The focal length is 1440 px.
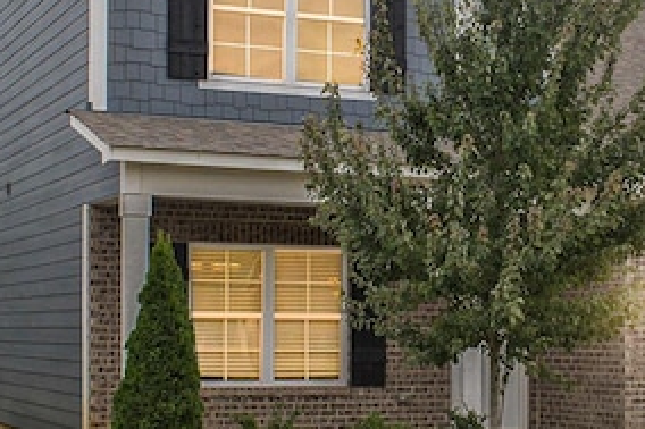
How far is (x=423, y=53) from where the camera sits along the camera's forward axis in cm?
1621

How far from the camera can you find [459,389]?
16282mm

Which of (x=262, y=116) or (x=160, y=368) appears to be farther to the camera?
(x=262, y=116)

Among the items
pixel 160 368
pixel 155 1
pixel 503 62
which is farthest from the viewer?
pixel 155 1

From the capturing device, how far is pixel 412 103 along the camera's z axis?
417 inches

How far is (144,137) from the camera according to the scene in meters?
13.8

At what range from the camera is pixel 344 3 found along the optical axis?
52.4 ft

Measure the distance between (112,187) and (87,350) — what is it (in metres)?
1.89

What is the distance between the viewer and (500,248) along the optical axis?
32.7ft

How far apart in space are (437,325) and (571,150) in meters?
1.59

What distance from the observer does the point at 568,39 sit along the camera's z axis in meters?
10.3

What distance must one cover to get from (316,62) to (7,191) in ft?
15.9

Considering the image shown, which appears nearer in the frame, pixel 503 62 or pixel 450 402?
pixel 503 62

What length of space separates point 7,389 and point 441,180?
9.60 meters

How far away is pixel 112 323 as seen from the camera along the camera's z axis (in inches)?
595

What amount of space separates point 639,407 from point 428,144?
541 cm

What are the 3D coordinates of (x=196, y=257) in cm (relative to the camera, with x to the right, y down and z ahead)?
(-135, 46, 1570)

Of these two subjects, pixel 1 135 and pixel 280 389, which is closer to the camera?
pixel 280 389

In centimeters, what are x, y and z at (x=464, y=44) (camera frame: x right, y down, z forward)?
(102, -123, 1031)

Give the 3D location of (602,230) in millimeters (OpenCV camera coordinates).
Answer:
(1992, 114, 10086)

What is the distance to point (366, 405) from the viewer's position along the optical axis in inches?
628

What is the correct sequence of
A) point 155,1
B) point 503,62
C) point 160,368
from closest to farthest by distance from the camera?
point 503,62, point 160,368, point 155,1

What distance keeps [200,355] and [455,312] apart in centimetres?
585
